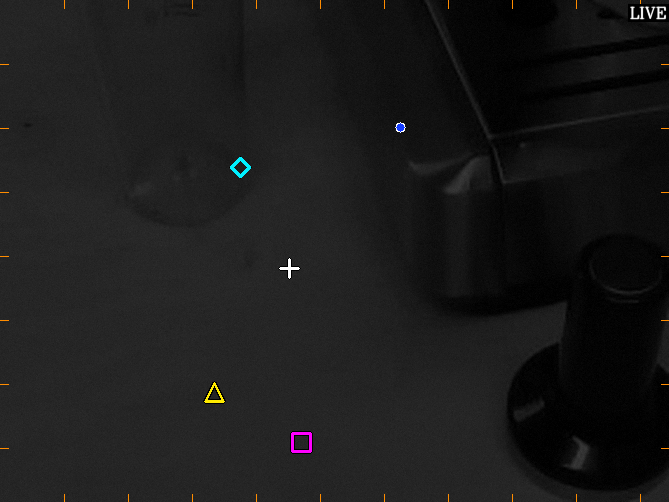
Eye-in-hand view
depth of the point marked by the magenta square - 39.4 cm.
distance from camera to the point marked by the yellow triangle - 40.6 cm.
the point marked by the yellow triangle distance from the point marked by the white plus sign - 5.2 cm.
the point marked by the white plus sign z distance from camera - 43.9 cm.
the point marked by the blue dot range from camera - 40.9 cm.
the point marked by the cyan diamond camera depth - 45.2 cm.
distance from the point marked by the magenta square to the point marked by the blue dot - 9.4 cm.
